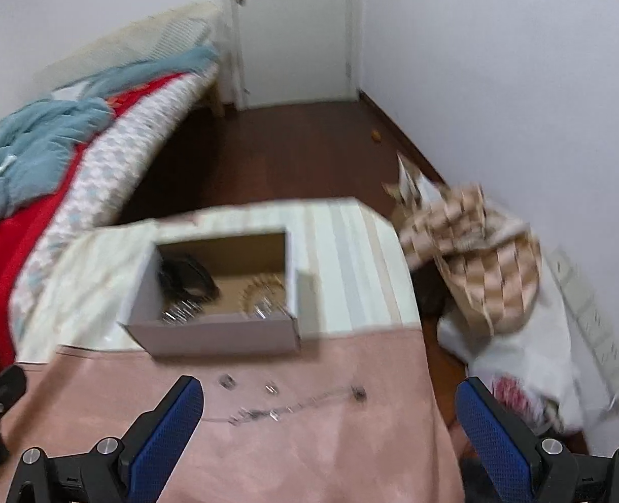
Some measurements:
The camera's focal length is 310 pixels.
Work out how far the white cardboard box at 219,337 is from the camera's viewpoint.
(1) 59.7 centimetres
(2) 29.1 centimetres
(2) 29.1 centimetres
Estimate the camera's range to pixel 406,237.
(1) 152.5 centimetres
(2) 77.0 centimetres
(2) 77.0 centimetres
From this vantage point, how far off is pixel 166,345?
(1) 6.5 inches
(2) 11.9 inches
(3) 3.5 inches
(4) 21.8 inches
(2) 11.9 inches
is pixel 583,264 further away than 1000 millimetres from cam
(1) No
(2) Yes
(1) No
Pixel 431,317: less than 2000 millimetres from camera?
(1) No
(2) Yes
(2) Yes
